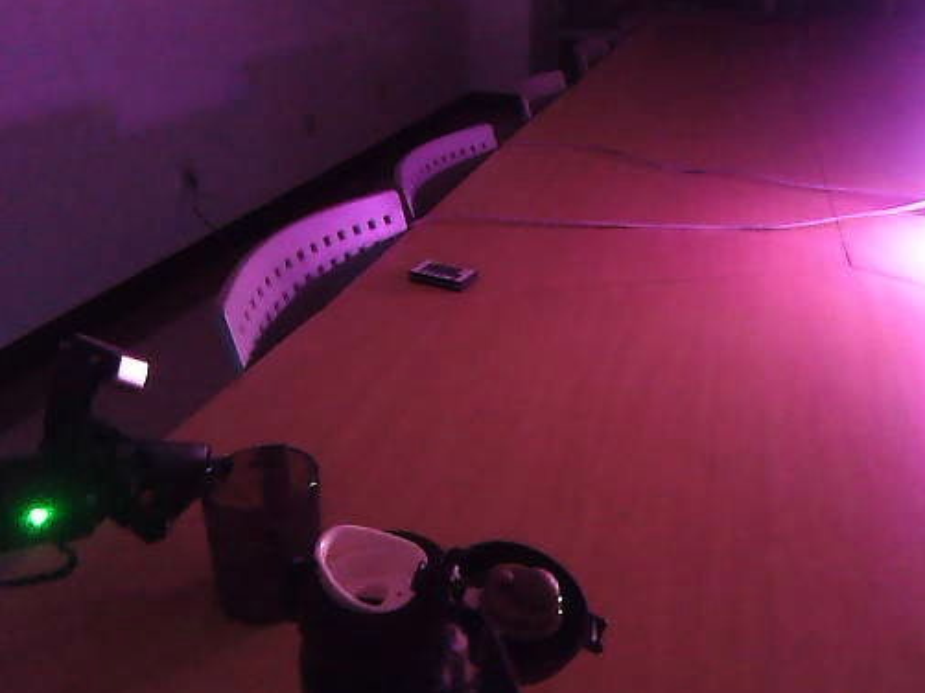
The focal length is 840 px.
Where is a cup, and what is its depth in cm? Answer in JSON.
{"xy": [260, 504], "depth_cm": 61.7}
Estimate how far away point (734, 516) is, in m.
0.707
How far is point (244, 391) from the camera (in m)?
0.885
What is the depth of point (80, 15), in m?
2.525
